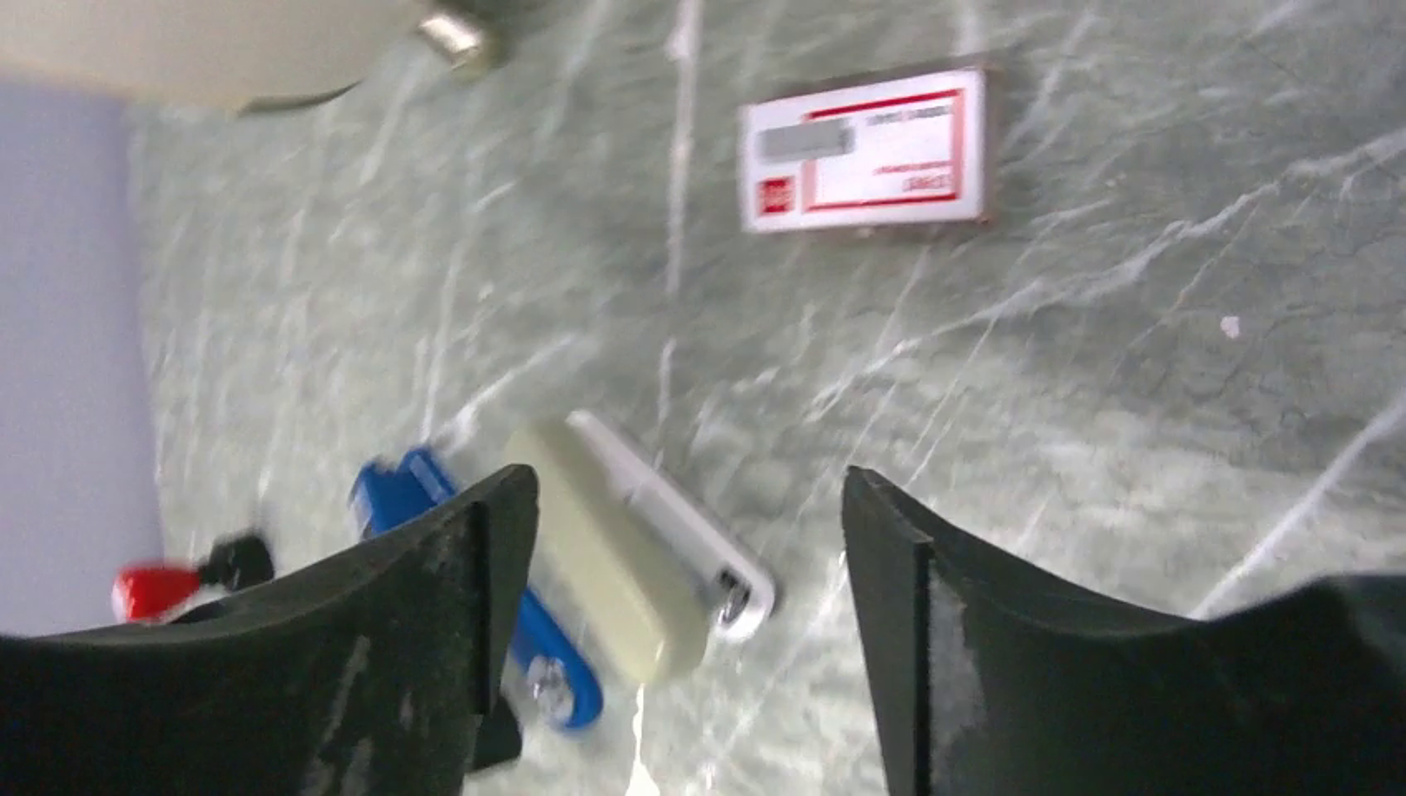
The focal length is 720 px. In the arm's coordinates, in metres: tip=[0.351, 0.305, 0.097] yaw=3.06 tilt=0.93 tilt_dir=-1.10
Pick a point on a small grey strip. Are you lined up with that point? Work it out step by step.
Small grey strip: pixel (818, 140)
Going straight down, the gripper lands at: (862, 427)
Offset right in the picture ≈ -0.006 m
Offset up in the picture ≈ 0.082 m
Picture right, in the arm's axes = (cos(yaw), sin(yaw)) = (cos(3.06), sin(3.06)) = (-0.997, 0.082)
Picture up, in the arm's axes = (-sin(yaw), cos(yaw)) = (-0.082, -0.997)
Move = offset right × picture right + offset up × picture up = -0.006 × (-0.997, 0.082) + 0.082 × (-0.082, -0.997) = (-0.001, -0.082) m
Goal = tip + move = (0.351, 0.305) + (-0.001, -0.082) = (0.350, 0.223) m
Distance to move = √((-0.001)² + (-0.082)²) = 0.082 m
Lined up (within 0.02 m)? 0.082 ≥ 0.02, so no
